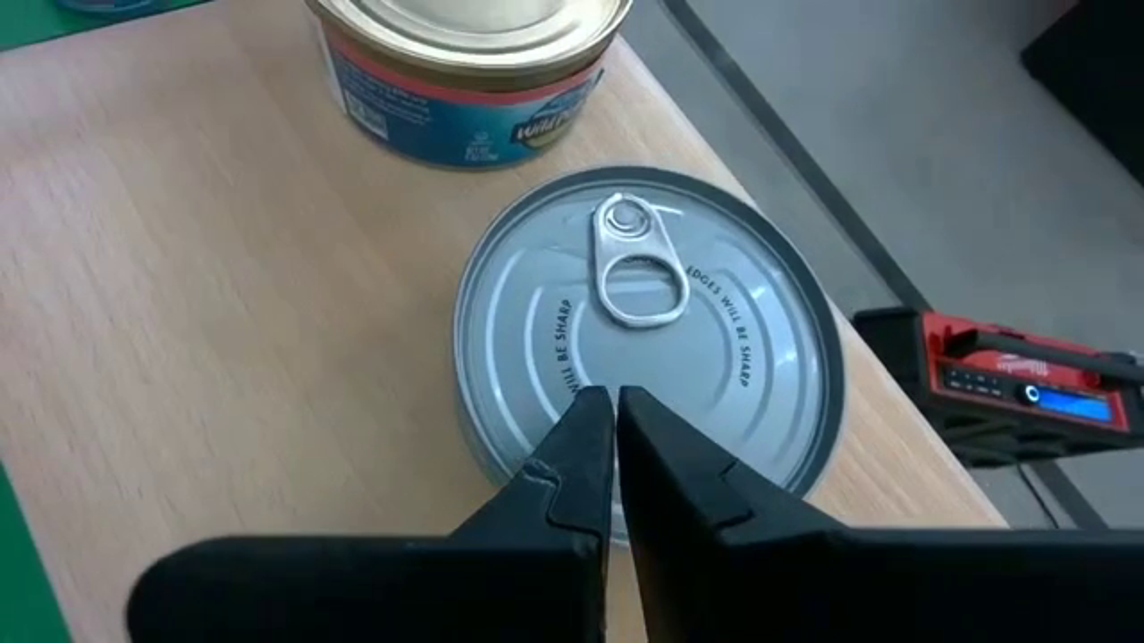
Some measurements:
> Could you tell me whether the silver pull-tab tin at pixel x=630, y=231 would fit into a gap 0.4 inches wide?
no
